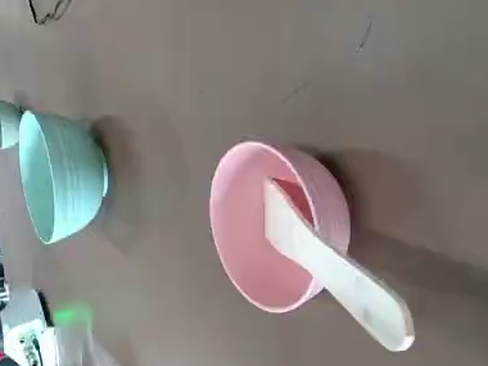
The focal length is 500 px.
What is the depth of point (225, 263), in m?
0.39
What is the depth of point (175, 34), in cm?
51.5
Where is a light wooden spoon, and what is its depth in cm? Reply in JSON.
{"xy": [374, 305], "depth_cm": 22.3}
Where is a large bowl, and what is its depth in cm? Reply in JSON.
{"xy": [63, 163], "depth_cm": 66.0}
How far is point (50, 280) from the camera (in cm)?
121.8
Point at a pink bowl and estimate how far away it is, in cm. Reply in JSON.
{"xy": [269, 279], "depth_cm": 37.6}
